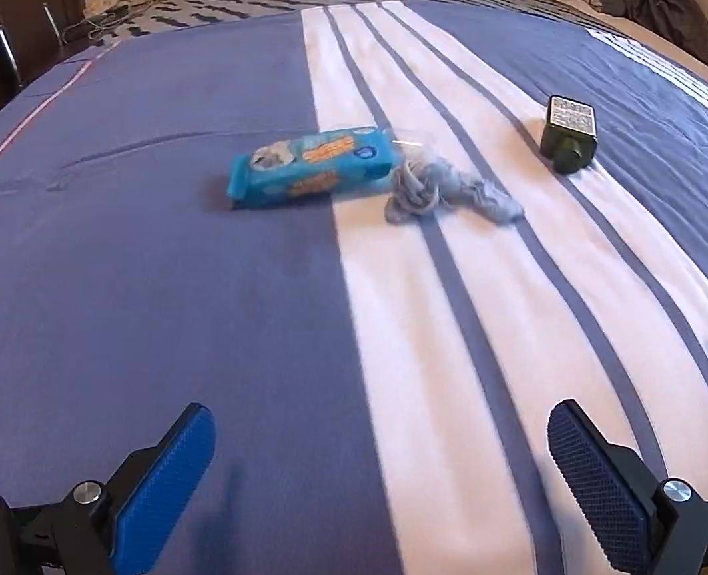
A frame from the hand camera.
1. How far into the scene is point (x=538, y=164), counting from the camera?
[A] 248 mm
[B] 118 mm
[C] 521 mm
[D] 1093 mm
[A] 248 mm
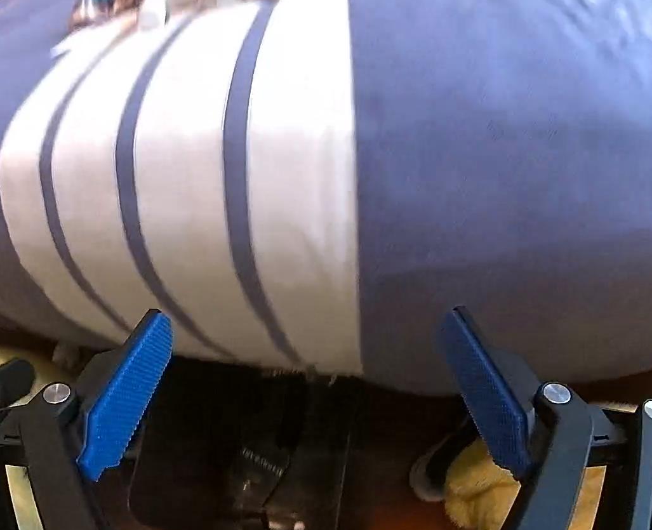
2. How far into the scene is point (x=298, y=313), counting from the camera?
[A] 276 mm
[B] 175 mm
[B] 175 mm
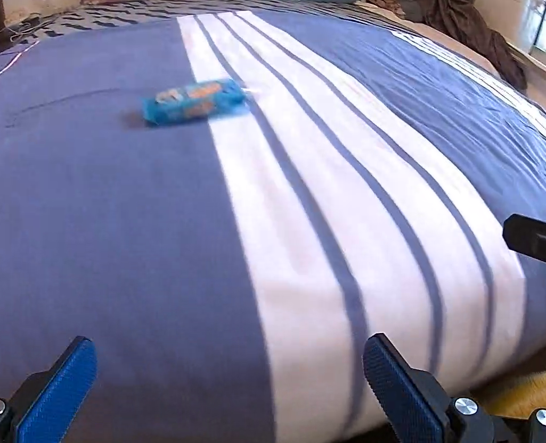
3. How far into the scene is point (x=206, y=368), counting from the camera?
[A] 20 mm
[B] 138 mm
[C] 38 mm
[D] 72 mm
[B] 138 mm
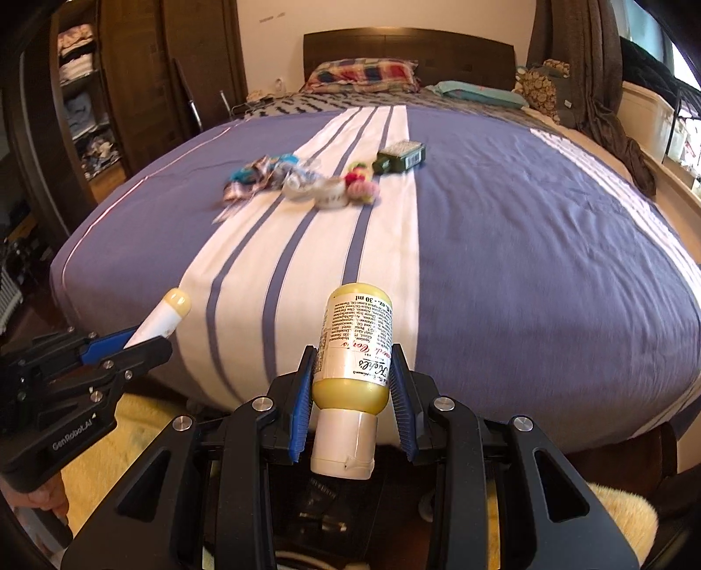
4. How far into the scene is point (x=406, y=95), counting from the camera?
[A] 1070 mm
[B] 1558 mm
[A] 1070 mm
